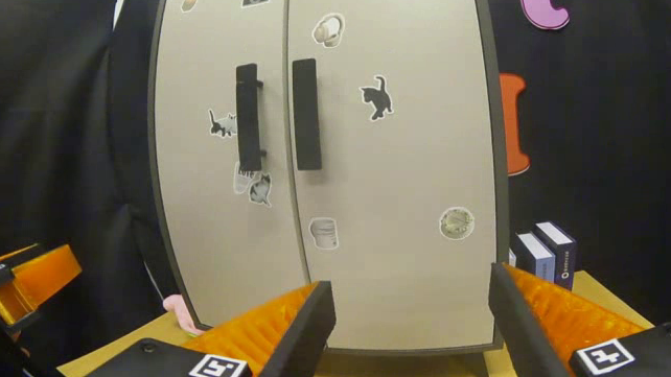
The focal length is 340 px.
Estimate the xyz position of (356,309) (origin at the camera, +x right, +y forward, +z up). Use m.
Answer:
(0.023, 0.450, -0.197)

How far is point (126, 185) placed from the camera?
4.216ft

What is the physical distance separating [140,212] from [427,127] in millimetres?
1368

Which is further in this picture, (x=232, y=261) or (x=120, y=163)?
(x=120, y=163)

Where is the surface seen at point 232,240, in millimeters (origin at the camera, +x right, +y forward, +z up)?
(-159, 493, -94)

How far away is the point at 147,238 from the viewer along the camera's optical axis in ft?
4.376

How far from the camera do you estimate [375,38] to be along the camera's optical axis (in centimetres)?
37.8

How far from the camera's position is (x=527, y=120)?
0.813 m

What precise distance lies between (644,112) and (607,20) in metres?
0.368

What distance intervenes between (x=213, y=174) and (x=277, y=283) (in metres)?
0.203

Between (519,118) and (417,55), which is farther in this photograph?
(519,118)

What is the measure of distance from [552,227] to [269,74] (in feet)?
2.159

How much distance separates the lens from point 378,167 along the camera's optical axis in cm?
40.3

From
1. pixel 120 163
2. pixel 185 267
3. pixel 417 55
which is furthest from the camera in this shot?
pixel 120 163

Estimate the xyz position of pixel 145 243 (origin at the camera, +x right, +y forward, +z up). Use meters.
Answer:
(-0.875, 1.343, -0.317)

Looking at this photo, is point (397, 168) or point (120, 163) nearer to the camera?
point (397, 168)

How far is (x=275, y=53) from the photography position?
1.383 ft

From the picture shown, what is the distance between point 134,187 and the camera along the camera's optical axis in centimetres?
127.8

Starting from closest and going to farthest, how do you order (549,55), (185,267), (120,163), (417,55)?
(417,55) < (185,267) < (549,55) < (120,163)

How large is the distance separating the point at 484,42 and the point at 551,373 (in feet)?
1.324

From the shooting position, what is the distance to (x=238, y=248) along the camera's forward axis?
49.1 cm

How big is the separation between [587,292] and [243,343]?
3.410ft

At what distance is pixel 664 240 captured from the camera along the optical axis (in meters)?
0.697
